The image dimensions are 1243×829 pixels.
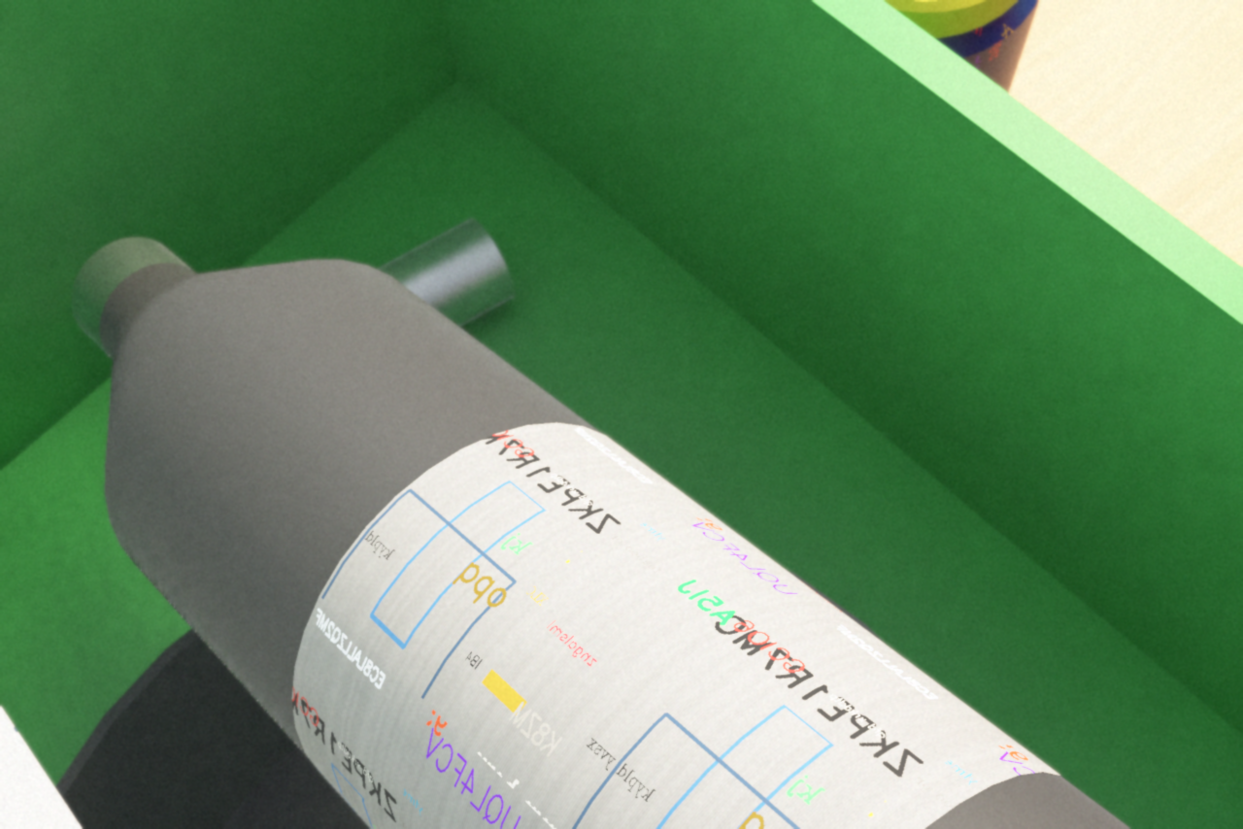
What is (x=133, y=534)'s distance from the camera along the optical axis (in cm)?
36.2

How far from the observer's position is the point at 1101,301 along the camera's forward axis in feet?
1.205

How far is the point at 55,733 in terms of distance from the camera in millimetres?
477

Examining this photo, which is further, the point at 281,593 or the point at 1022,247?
the point at 1022,247

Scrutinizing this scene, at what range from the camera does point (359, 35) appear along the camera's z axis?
49.9cm

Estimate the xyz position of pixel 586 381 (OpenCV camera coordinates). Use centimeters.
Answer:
(-1.1, -1.0, 51.6)

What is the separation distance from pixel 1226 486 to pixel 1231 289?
6.3cm

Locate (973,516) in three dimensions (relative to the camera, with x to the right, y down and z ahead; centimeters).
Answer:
(10.2, 3.0, 49.7)

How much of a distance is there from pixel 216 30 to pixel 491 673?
232 millimetres

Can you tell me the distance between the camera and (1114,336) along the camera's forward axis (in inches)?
14.71

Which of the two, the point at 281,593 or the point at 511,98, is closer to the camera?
the point at 281,593

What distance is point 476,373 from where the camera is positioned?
0.343 m

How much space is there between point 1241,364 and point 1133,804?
0.546ft

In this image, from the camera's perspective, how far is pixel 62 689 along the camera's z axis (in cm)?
48.2

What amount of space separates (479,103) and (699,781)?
34.0 centimetres

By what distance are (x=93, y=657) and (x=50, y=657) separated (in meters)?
0.012

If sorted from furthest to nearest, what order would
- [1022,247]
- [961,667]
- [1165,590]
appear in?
[961,667], [1165,590], [1022,247]

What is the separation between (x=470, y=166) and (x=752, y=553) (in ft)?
0.887

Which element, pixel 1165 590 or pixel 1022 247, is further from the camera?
pixel 1165 590

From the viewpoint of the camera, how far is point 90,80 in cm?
42.3

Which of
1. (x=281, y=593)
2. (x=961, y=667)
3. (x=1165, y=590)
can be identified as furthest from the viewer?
(x=961, y=667)

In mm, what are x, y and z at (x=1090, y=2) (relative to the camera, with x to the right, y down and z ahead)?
(156, -137, 571)

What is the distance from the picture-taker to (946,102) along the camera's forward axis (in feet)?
1.172
